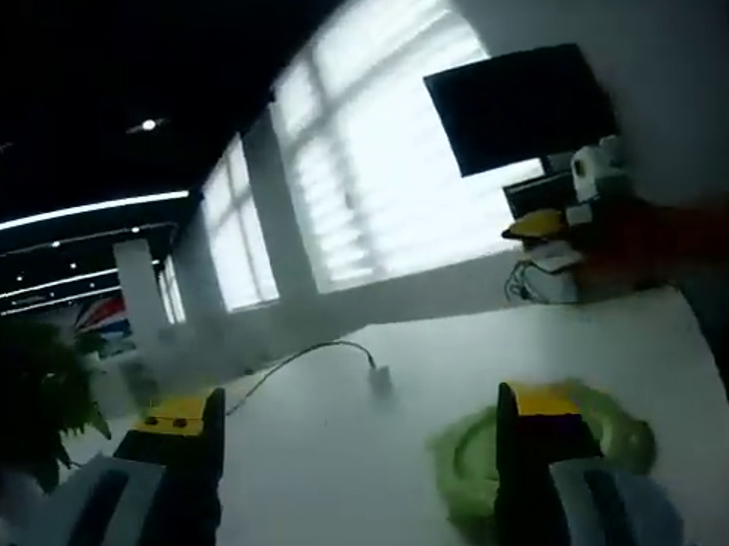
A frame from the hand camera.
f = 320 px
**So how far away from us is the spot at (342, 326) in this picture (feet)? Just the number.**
7

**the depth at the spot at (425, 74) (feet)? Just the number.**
5

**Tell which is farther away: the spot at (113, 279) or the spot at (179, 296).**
spot at (179, 296)

